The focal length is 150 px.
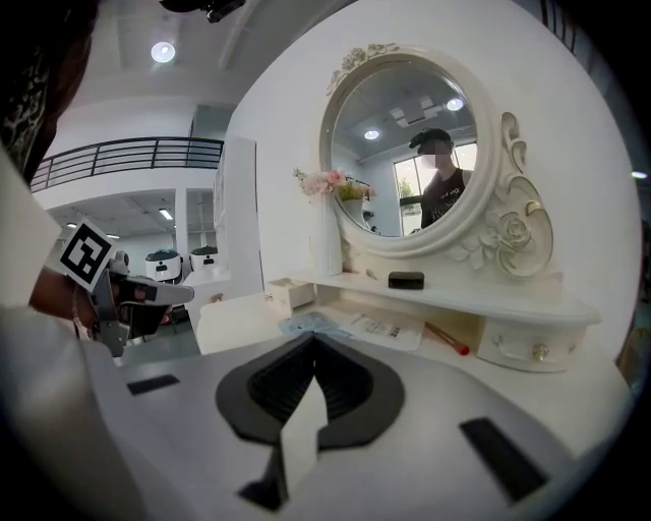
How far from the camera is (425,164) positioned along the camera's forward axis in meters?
0.285

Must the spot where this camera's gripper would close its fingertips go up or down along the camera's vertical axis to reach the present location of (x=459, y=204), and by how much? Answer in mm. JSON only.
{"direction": "up", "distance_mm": 163}

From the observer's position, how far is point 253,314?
401mm

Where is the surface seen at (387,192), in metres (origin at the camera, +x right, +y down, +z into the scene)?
(0.180, -0.184, 0.380)

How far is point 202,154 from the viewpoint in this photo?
232.9 centimetres

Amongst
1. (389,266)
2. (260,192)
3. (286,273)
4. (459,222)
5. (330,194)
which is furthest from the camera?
(260,192)

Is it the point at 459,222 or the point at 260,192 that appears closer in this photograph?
the point at 459,222

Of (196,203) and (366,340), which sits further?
(196,203)

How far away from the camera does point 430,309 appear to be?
0.929ft

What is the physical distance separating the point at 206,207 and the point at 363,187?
10.903 ft

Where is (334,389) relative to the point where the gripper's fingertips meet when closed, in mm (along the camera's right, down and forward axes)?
(15, 27, -28)

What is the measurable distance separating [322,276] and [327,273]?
0.046 feet

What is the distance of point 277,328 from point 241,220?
98.0cm

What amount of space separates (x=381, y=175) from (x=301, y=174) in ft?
0.779

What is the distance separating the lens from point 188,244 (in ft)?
7.845

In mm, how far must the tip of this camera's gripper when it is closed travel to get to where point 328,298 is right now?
358

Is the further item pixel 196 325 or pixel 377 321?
pixel 196 325

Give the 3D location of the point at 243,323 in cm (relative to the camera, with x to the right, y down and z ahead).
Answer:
(-19.7, 16.1, 35.2)

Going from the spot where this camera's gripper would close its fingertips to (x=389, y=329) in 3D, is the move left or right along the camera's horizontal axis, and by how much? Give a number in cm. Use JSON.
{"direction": "right", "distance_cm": 14.3}

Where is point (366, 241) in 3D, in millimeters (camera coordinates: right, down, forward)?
(119, -48, 390)

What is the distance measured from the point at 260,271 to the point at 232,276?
0.725 feet

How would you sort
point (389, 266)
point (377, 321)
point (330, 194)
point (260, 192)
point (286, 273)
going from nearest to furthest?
point (377, 321)
point (389, 266)
point (330, 194)
point (286, 273)
point (260, 192)

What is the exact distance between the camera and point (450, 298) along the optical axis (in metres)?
0.187

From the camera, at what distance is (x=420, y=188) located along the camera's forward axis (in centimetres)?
30.8

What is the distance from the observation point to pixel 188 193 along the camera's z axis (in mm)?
2287

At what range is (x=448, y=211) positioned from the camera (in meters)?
0.254

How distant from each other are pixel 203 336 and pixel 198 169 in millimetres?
3557
